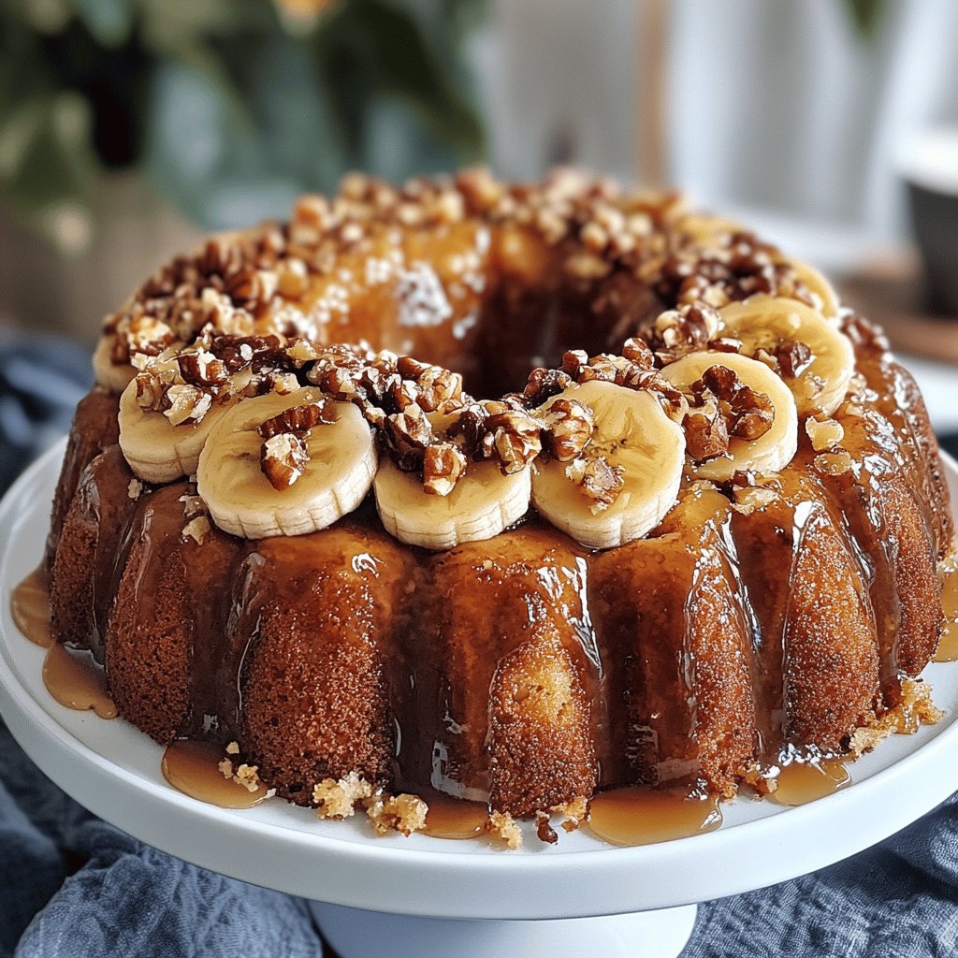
Q: larger object among the chopped walnut at (736,402) and the cake at (515,519)?
A: The cake
Q: Check the length of the pecan piece at (299,419).
A: 1.9 cm
Q: For a two-finger grasp, how wide is the banana slice at (306,495)?
A: 4.2 cm
Q: How far is the cake at (515,519) from the chopped walnut at (736,402)?
A: 6.2 cm
